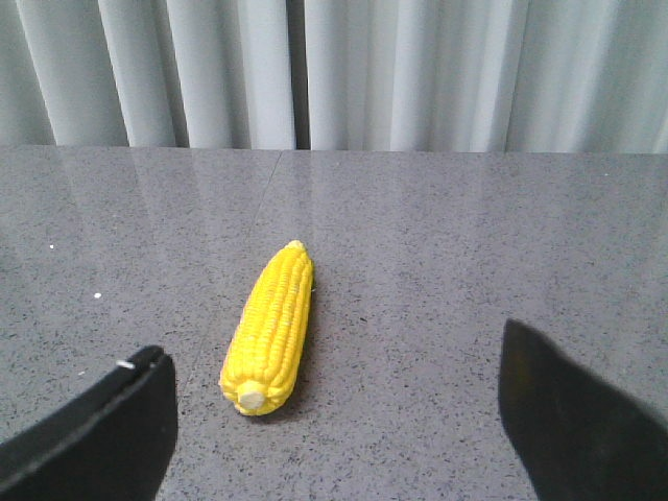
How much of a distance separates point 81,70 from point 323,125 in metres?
0.343

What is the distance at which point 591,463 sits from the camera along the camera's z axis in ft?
0.265

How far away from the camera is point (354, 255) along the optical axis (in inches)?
19.74

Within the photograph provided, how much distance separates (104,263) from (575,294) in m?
0.429

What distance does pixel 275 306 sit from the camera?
1.177 ft

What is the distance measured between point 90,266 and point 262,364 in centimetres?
25.9

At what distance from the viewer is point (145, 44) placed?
0.696 m

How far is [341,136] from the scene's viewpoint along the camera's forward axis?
747mm

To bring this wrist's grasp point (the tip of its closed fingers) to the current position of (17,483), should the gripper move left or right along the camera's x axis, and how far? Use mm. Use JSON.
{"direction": "left", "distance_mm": 43}

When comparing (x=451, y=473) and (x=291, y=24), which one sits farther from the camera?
(x=291, y=24)

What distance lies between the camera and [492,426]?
1.084 ft

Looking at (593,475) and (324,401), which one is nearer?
(593,475)

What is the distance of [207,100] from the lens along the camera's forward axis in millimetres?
727

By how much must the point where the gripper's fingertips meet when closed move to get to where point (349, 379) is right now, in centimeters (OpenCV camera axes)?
(1.0, 6.8, 25.0)

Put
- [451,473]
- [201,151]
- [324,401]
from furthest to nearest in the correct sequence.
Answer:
1. [201,151]
2. [324,401]
3. [451,473]

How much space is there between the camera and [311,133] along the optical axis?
743 millimetres

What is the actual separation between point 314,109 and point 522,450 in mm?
660

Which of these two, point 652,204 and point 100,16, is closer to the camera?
point 652,204

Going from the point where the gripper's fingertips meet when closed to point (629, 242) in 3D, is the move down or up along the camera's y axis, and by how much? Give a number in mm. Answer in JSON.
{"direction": "up", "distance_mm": 28}

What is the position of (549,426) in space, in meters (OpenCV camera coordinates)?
(0.040, 0.034, 0.094)

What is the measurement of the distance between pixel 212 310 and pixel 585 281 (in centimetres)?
32.7

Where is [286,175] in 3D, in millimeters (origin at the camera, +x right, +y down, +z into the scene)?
(-57, -81, 662)

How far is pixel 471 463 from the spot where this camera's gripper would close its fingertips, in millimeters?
232

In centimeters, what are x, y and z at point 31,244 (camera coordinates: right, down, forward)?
(-30.2, 0.6, 52.5)

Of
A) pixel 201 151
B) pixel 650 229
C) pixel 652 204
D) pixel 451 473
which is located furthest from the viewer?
pixel 201 151

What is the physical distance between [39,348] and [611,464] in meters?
0.416

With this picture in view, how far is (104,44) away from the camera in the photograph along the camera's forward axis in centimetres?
71.0
